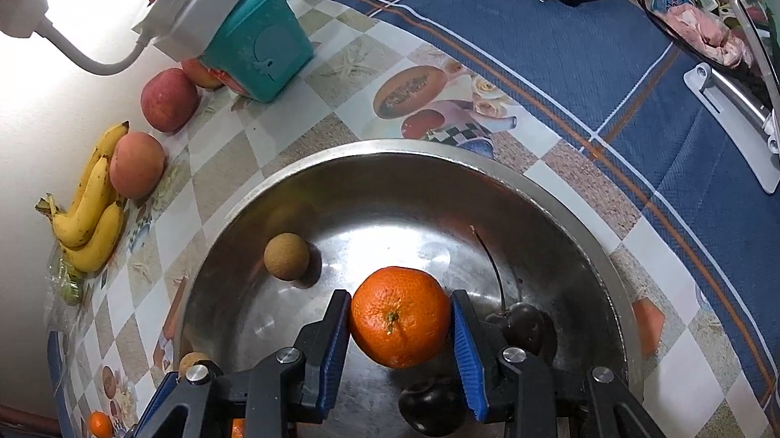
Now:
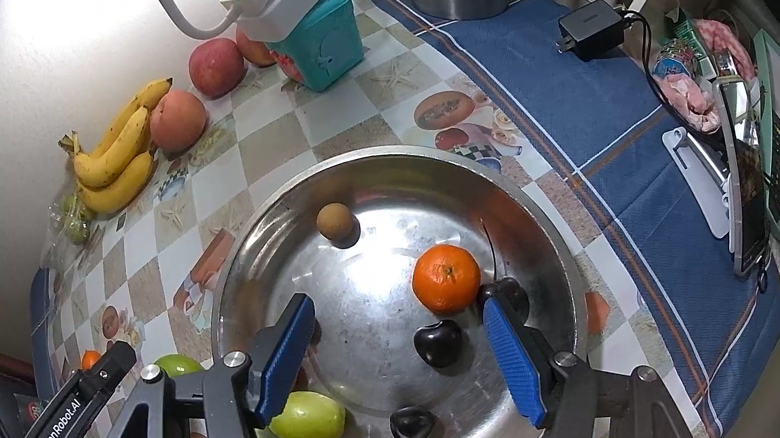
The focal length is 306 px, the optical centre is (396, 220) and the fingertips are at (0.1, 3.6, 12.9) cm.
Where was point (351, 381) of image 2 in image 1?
out of view
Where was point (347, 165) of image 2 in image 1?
[287, 183]
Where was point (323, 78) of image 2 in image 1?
[269, 86]
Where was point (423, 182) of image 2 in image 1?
[387, 188]
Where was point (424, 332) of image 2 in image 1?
[410, 397]
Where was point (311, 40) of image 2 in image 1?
[240, 44]
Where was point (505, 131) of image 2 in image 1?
[491, 100]
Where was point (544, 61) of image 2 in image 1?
[525, 14]
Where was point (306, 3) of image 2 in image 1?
[225, 5]
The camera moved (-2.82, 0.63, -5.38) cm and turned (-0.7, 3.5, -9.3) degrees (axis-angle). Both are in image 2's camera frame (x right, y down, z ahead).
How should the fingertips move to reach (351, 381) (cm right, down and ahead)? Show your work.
Same point in image 1: out of view, so can't triangulate
Depth: about 17.6 cm
Right of the camera: about -2.9 cm
Down from the camera: about 10.4 cm
From the fingertips = (right, down, depth) - fingertips = (-2.9, 10.4, 17.6) - (0.1, 3.6, 12.9) = (-3.0, 6.8, 4.7) cm
Between the fingers? no
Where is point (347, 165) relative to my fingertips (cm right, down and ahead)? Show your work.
Same point in image 1: (287, 183)
Lens distortion: small
Without the rotation = (287, 183) rotated by (0.7, -3.5, 9.3) degrees = (273, 159)
Shift in x = 273 - 347 = -74 px
Pixels from centre = 273 - 396 = -123 px
Depth = (focal length * move right - pixels from centre * move ahead) / shift = (306 * (-2.82) - (-123) * (-5.38)) / (-74) = (-862.92 - 661.74) / (-74) = -1524.66 / (-74) = 20.6 cm
Right of the camera = (x - centre x) * depth / focal length = (347 - 396) * 20.6 / 306 = -3.3 cm
Down from the camera = (y - centre y) * depth / focal length = (165 - 220) * 20.6 / 306 = -3.7 cm
From the fingertips = (right, down, depth) - fingertips = (-3.3, -3.7, 20.6) - (0.1, 3.6, 12.9) = (-3.4, -7.3, 7.7) cm
Between the fingers? no
